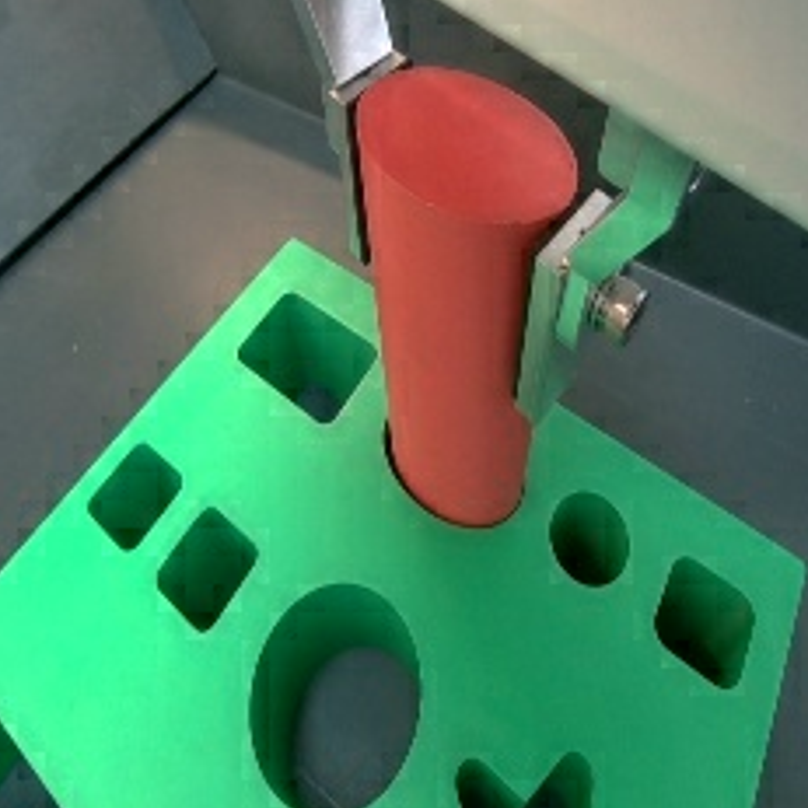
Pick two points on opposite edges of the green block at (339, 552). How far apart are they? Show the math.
Physical size ≈ 26.0 cm
Edge pixels: (22, 552), (781, 552)
Size in pixels = 781 − 22 = 759 px
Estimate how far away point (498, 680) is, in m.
0.165
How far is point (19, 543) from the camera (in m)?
0.245
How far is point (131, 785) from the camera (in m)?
0.156
